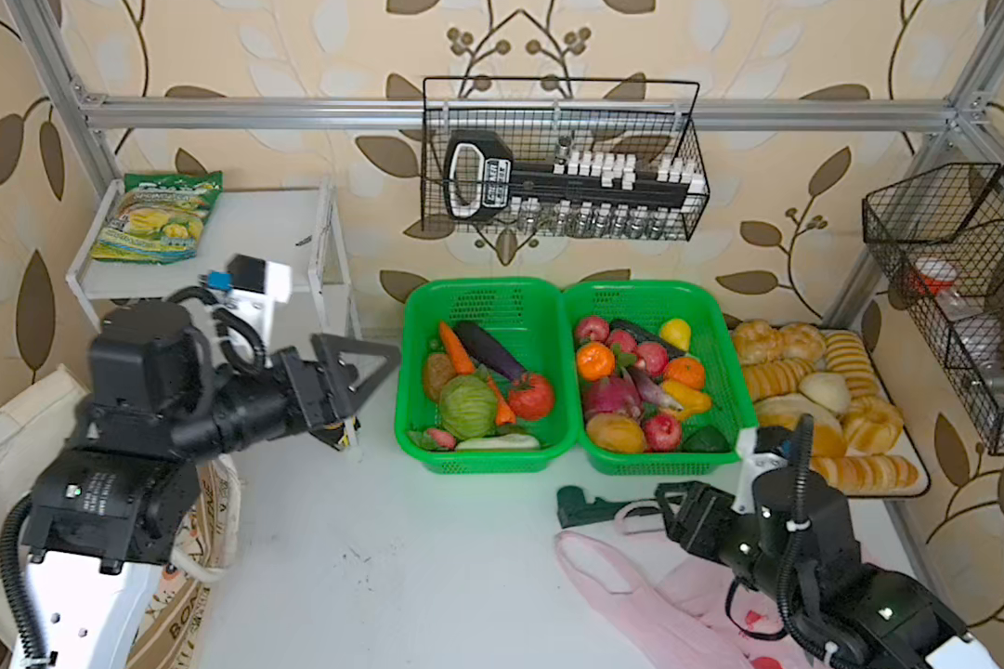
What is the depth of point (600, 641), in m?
0.889
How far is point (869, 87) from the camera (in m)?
0.923
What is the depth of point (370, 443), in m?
1.052
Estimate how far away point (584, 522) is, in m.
0.985
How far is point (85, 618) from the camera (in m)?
0.392
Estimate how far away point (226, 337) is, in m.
0.525
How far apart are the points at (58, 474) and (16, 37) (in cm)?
71.8
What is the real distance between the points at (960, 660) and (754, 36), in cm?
74.9
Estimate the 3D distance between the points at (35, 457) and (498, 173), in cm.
63.8
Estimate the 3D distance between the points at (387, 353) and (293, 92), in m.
0.550
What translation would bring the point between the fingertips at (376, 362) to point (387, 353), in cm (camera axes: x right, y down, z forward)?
1.4, -0.5, -4.2
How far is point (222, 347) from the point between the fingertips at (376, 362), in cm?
13.1
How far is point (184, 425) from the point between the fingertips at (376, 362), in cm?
17.6
